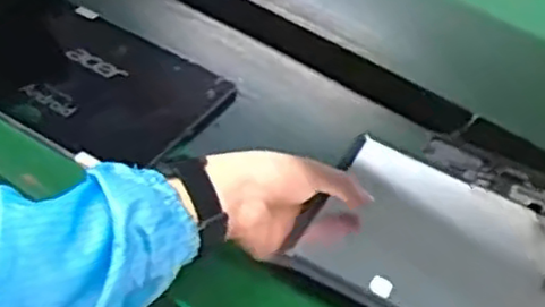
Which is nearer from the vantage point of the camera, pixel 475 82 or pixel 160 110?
pixel 160 110

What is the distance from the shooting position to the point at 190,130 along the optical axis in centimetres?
70.5

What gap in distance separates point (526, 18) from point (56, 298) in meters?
0.699

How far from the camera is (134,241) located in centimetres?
46.2

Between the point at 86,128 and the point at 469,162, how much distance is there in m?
0.337

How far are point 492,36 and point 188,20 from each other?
369 mm

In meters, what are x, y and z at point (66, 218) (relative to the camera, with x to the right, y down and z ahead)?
(-0.118, 0.037, 0.445)

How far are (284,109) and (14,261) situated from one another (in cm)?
36.5

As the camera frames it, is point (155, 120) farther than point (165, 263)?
Yes

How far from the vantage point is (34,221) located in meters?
0.432

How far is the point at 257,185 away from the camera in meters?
0.544

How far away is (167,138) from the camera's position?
69.8 cm

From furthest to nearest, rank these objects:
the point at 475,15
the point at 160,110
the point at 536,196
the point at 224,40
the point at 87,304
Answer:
the point at 475,15 → the point at 224,40 → the point at 160,110 → the point at 536,196 → the point at 87,304

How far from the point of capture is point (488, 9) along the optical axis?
0.950 m

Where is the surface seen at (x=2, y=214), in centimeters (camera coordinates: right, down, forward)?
(-14.7, 3.3, 42.3)

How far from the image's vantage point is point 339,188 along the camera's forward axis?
0.583 m

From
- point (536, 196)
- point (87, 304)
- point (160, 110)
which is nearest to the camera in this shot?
point (87, 304)

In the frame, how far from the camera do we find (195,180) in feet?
1.711

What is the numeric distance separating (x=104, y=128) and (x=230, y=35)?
0.201 meters

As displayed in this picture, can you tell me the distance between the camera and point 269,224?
0.559 meters

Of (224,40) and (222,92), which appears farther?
(224,40)

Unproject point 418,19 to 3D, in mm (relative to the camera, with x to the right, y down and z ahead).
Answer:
(183, -167, 977)

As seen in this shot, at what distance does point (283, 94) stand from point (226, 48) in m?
0.099
